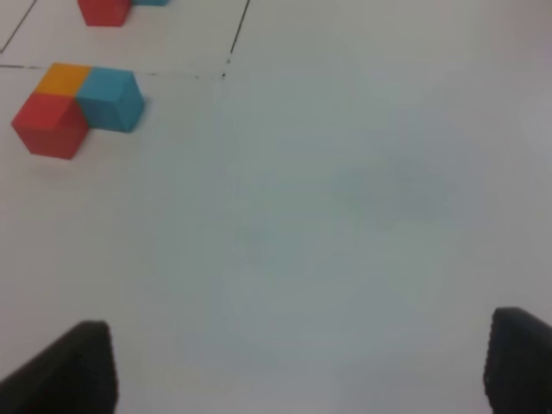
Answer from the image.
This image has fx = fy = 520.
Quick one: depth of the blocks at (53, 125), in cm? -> Approximately 43 centimeters.
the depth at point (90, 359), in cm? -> Approximately 11 centimeters.
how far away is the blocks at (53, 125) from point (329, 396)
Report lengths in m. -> Approximately 0.30 meters.
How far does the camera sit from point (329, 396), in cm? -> Looks like 34 centimeters.
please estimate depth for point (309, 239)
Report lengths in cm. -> The depth is 40 centimeters.
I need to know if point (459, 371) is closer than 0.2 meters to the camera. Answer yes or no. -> no
